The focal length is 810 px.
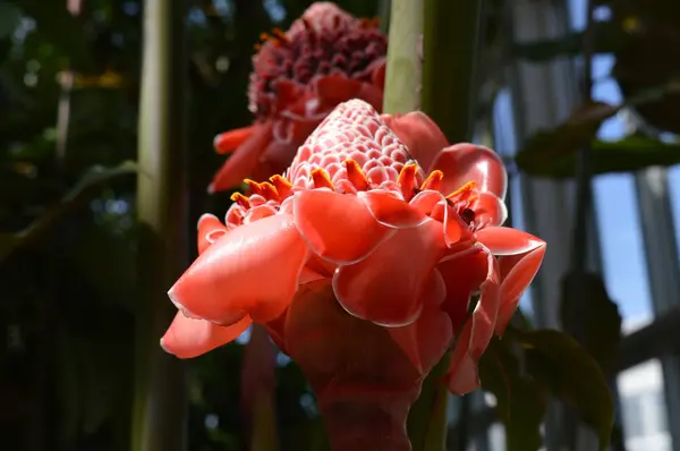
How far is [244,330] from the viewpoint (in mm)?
281

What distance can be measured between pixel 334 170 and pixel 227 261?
0.06 m

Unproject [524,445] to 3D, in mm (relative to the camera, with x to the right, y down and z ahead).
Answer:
(88, 105, 386)

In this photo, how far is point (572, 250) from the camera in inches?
24.9

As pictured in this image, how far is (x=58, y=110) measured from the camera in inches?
47.1

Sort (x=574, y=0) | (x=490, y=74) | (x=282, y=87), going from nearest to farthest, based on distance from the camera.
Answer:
1. (x=282, y=87)
2. (x=490, y=74)
3. (x=574, y=0)

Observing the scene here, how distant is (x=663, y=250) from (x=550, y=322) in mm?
225

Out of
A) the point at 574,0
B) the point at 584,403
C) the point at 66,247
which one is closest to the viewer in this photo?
the point at 584,403

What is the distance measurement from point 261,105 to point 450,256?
0.26m

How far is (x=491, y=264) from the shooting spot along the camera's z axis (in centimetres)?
26

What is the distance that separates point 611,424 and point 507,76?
1.27m

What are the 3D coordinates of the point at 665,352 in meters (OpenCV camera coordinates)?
(0.38, 0.15, 0.94)

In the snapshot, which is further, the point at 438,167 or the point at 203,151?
the point at 203,151

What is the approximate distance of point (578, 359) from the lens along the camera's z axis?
0.37m

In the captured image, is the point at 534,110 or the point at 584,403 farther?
the point at 534,110

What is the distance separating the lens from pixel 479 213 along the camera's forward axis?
0.30 m

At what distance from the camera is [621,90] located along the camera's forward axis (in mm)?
861

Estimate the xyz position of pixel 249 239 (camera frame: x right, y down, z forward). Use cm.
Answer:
(-3, 0, 25)

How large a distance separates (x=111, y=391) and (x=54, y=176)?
1.08 feet

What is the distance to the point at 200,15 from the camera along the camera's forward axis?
1440 mm

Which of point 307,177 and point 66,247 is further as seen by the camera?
point 66,247

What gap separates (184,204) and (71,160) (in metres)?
0.63

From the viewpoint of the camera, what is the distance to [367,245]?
247 mm
